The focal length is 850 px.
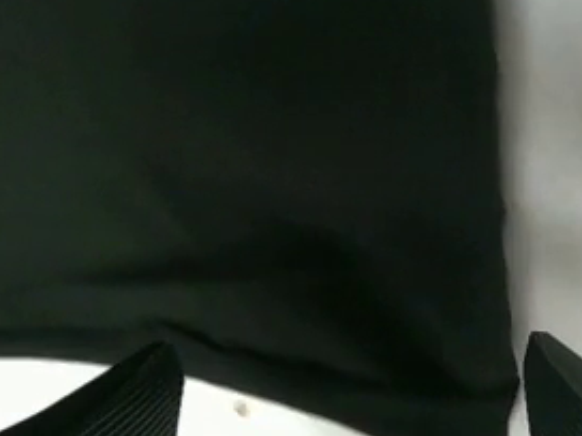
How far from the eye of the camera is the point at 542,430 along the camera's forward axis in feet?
0.430

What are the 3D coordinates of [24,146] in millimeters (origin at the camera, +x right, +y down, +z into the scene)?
(-69, -18, 227)

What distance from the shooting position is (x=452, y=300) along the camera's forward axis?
181 mm

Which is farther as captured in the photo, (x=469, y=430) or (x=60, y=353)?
(x=60, y=353)

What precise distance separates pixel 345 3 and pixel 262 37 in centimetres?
2.1

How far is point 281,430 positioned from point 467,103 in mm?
110

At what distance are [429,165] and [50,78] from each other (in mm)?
99

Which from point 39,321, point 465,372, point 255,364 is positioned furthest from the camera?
point 39,321

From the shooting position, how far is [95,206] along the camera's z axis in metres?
0.223

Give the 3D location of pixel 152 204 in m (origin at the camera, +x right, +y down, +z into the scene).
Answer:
(-0.034, -0.003, 0.213)

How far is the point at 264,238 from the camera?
0.662 ft

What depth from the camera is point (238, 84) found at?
0.189m

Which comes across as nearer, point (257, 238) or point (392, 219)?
point (392, 219)

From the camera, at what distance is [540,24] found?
15.5cm

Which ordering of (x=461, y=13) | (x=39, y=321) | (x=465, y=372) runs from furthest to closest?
(x=39, y=321), (x=465, y=372), (x=461, y=13)

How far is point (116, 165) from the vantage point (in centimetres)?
21.4

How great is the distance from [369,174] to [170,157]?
0.171 feet

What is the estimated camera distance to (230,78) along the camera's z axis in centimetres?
18.9

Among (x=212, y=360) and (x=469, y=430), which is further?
(x=212, y=360)

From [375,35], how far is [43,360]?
164 mm

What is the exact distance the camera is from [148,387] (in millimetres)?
131

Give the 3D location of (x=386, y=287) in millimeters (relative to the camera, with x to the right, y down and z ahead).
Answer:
(22, 16, 189)
